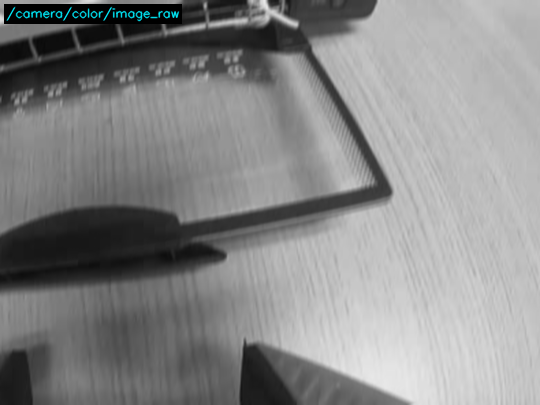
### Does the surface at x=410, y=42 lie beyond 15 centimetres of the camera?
yes

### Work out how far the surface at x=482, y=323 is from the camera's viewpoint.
approx. 21.2 centimetres

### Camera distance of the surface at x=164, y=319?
approx. 20.0 centimetres

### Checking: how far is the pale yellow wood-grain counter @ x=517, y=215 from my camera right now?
approx. 24.0 centimetres

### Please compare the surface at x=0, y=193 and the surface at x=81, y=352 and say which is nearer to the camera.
the surface at x=81, y=352

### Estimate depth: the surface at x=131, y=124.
approx. 24.4 centimetres

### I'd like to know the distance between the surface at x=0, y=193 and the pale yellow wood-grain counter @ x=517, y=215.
approx. 30.2 centimetres

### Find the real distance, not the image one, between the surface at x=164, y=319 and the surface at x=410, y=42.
approx. 26.2 centimetres

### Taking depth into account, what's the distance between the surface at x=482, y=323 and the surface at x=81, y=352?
approx. 20.4 centimetres

